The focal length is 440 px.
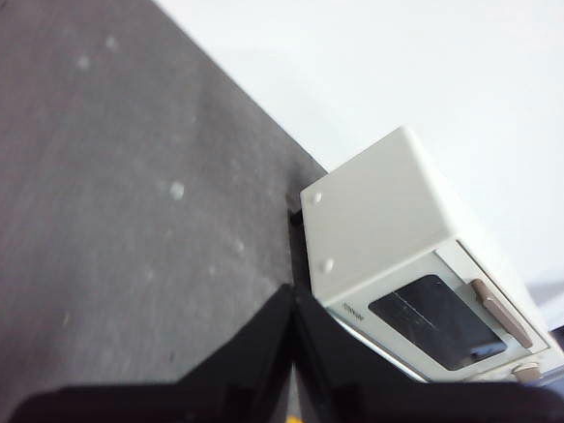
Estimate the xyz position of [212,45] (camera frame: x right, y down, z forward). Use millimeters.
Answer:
(-109, -262, 693)

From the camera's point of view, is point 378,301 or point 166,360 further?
point 378,301

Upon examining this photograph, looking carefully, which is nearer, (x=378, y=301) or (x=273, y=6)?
(x=378, y=301)

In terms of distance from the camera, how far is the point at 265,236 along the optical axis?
0.540 m

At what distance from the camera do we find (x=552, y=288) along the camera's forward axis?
1188 millimetres

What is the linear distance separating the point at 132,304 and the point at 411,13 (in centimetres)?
59.3

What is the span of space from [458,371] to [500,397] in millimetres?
643

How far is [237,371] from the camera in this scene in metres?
0.082

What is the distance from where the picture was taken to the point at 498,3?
0.663 m

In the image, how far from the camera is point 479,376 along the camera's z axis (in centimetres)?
63.0

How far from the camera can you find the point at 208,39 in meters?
0.686

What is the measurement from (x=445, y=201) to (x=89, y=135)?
1.146 feet

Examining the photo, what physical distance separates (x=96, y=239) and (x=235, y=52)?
0.469 meters

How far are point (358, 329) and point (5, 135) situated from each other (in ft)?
1.332

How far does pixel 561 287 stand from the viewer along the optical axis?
118.6 cm

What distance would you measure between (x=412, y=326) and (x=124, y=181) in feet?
1.209

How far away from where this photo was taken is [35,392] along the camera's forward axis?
0.243 metres

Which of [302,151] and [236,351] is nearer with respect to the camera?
[236,351]

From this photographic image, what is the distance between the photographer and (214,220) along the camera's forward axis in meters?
0.469

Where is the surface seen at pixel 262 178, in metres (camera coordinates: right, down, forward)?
(-0.027, -0.047, 0.623)

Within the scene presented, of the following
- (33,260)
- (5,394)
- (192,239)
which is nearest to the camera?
(5,394)

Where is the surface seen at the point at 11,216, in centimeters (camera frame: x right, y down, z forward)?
(-17.2, 0.3, 28.5)

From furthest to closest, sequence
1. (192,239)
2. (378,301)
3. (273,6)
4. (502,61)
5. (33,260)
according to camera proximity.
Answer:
(502,61) > (273,6) > (378,301) > (192,239) > (33,260)
